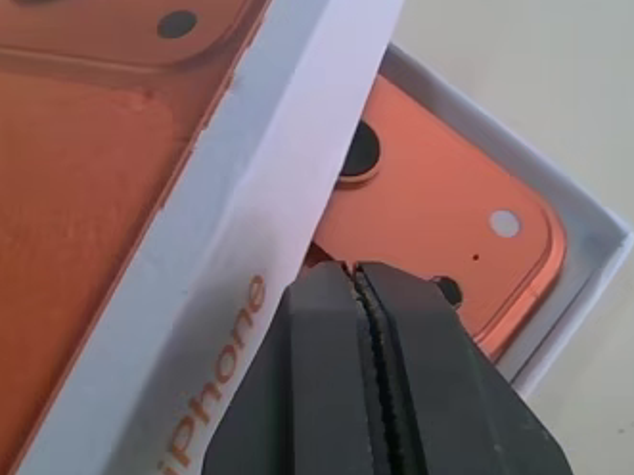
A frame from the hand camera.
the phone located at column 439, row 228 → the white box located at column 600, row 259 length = 38 millimetres
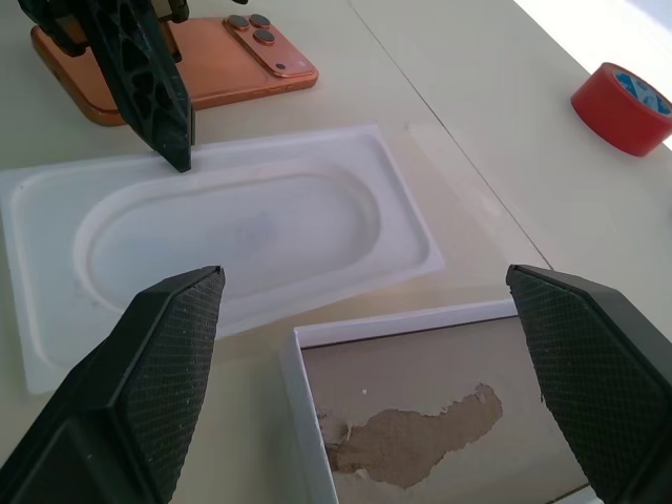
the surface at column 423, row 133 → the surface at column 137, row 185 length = 242 millimetres
